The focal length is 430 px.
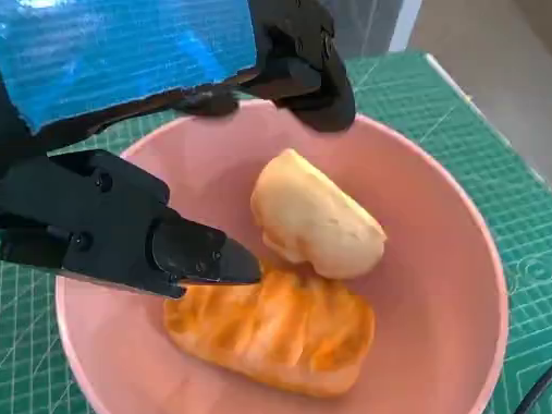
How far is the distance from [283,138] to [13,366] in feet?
0.674

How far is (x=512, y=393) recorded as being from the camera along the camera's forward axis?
257 millimetres

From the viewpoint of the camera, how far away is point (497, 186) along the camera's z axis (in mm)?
359

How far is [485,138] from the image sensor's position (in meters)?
0.394

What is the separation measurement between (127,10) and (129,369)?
162 millimetres

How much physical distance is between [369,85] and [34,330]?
0.358 m

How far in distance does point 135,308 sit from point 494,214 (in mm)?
280

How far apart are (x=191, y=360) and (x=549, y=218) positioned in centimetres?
29.6

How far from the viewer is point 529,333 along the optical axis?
28.0cm

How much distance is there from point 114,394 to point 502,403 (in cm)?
21.8

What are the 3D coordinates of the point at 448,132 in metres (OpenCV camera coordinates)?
(0.160, -0.069, 0.397)

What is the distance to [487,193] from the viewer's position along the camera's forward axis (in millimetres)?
355

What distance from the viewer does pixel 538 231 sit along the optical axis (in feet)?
1.092

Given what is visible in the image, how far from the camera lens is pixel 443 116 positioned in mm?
410

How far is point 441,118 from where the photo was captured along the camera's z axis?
1.338ft

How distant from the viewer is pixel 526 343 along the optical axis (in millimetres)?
276

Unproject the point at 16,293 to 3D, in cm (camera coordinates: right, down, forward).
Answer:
(-16.9, 5.6, 27.4)

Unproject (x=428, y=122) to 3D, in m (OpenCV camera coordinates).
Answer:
(0.144, -0.080, 0.404)
